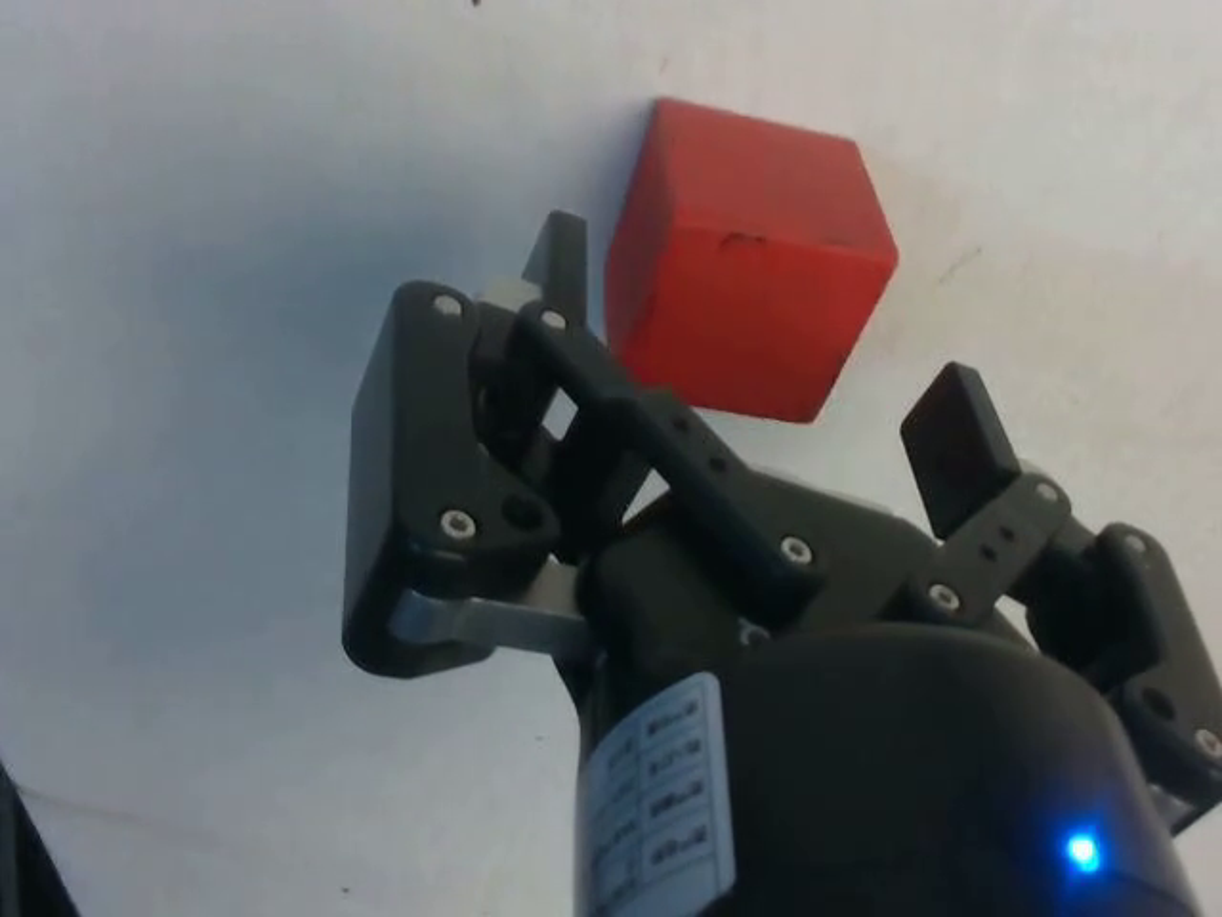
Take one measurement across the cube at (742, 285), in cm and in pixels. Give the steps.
True span ≈ 6.8 cm
Endpoints: (704, 406), (793, 129)
Span in pixels = √((793 − 704)² + (406 − 129)²) = 291 px
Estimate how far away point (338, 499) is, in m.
0.35
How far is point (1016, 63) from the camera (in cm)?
26.6
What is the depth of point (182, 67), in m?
0.26
